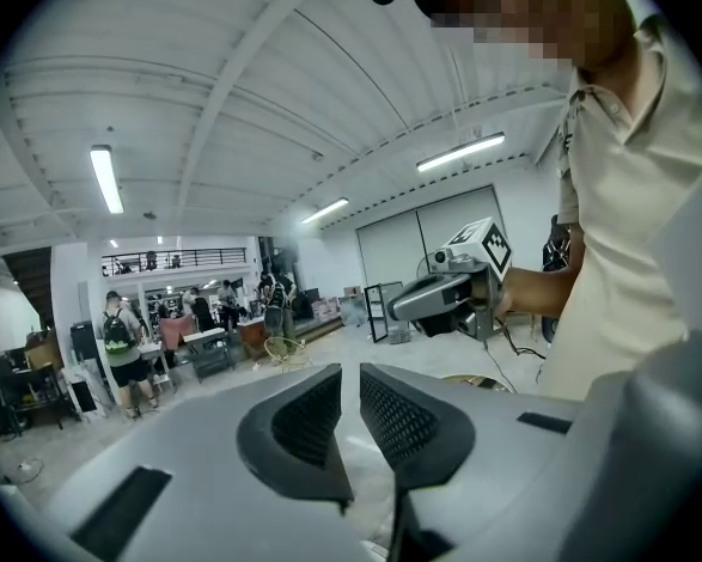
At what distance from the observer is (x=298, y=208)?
11.418 feet

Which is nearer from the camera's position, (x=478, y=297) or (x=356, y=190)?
(x=478, y=297)

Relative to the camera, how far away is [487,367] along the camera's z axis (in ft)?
5.462

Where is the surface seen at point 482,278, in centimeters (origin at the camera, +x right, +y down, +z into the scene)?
(15.8, -0.3, 19.0)

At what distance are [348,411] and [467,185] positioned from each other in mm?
4393

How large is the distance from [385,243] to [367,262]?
2.367 feet

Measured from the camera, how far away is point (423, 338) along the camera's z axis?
9.762ft

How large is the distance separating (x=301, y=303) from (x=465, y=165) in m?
5.419

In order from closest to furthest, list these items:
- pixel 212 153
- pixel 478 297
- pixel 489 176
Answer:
pixel 478 297 → pixel 212 153 → pixel 489 176

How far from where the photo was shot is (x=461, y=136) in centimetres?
186.5

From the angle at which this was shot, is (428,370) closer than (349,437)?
No

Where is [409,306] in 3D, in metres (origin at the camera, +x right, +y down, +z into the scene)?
(0.065, 0.029, 0.195)

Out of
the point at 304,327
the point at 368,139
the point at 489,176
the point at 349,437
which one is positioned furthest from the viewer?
the point at 304,327

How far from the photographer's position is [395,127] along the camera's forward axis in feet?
5.562

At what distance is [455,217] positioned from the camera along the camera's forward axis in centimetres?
353.7

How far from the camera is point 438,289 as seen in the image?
0.626ft

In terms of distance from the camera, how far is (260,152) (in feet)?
5.584

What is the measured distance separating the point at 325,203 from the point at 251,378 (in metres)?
3.559

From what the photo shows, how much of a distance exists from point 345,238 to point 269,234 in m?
2.047

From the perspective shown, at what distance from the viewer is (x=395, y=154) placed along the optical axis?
2017 millimetres

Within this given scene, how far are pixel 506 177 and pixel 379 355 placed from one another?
4.191 metres

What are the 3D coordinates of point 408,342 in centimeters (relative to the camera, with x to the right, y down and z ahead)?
(99.7, 107.4, 297.6)

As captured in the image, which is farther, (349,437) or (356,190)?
(356,190)
